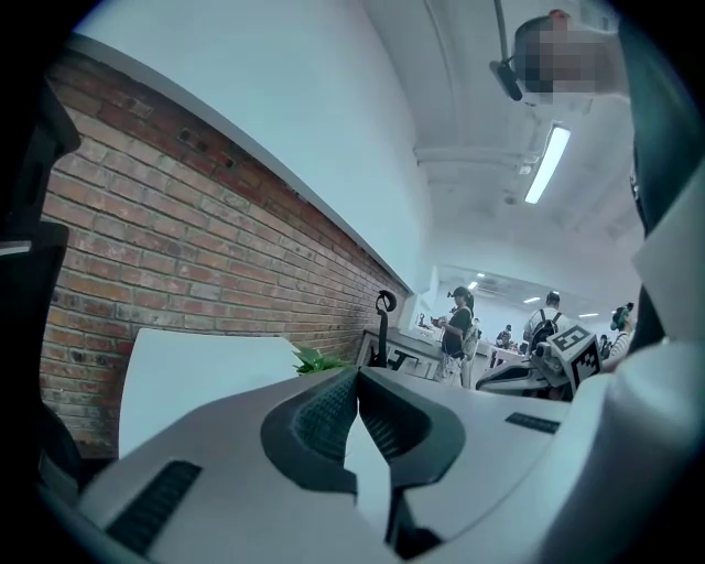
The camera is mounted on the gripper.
Along the viewing direction, how far away is pixel (361, 331)? (in meters) Return JSON. -> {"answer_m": 1.698}
What's the distance to pixel (227, 323) from the camera position? (in meters) Return JSON. -> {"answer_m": 0.581}
From this vantage point, how far off is pixel (335, 237)? (in meters) Return JSON. -> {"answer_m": 1.050}
Need depth of pixel (349, 219) from the camera. (in meters) Return JSON. -> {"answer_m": 0.907}
camera distance: pixel (419, 284) less than pixel (302, 364)? Return JSON. -> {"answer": false}
